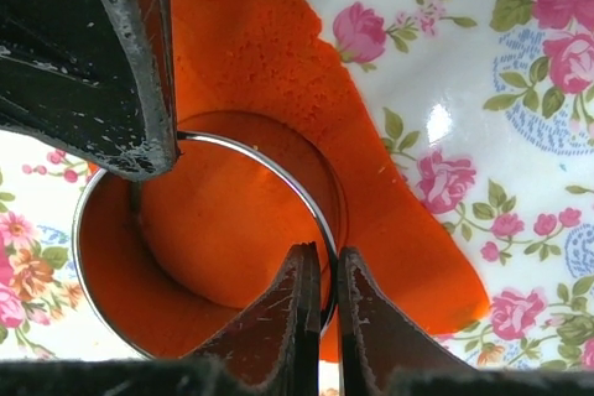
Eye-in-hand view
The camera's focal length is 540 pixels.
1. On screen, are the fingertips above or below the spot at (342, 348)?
The fingertips appear above the spot at (342, 348) in the picture.
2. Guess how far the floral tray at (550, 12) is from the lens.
Depth: 14 cm.
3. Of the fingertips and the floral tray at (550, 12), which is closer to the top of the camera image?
The floral tray at (550, 12) is closer to the top edge than the fingertips.
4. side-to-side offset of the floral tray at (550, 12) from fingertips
About 6 cm right, I think.
